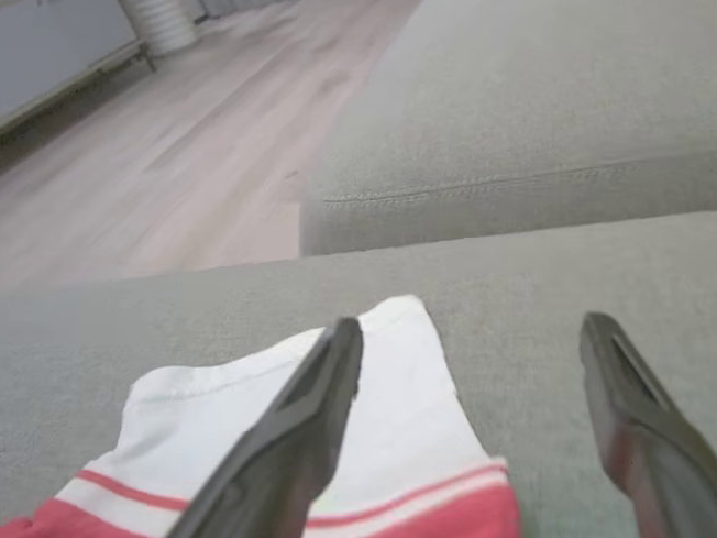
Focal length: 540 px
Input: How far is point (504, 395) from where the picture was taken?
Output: 0.19 m
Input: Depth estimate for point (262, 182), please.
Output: 1.42 m
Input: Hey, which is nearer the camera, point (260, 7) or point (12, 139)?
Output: Point (12, 139)
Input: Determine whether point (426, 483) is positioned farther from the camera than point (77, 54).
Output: No
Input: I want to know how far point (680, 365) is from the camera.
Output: 0.17 m
